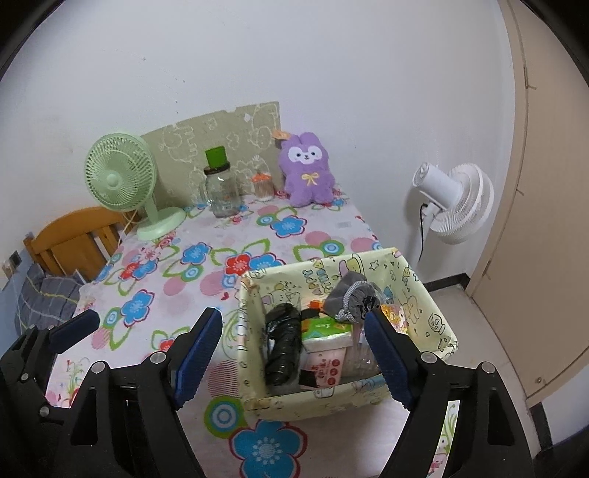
<question>When the wrist drifts right in the image from above the green desk fan, is it going toward or away from the purple plush bunny?
[A] away from [B] toward</question>
<answer>B</answer>
<question>To find the green desk fan in the image after spotting the purple plush bunny, should I look left or right?
[A] right [B] left</question>
<answer>B</answer>
<question>Applying a synthetic depth-of-field filter focused right near the lens, which would lose less detail, the purple plush bunny or the green desk fan?
[A] the purple plush bunny [B] the green desk fan</question>
<answer>B</answer>
<question>If a portrait-mode effect kept the foreground crisp and blurred the background, which of the purple plush bunny or the green desk fan would end up sharper?
[A] the purple plush bunny [B] the green desk fan</question>
<answer>B</answer>
